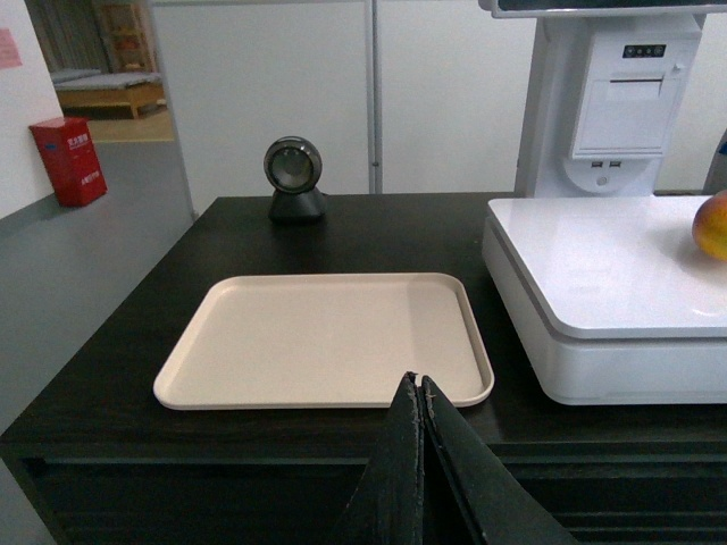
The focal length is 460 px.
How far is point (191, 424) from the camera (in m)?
0.385
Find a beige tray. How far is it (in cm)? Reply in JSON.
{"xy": [299, 341], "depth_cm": 47.6}
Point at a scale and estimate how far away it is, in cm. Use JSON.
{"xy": [599, 349], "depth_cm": 34.2}
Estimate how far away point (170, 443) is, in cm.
36.7
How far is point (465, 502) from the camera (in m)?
0.066
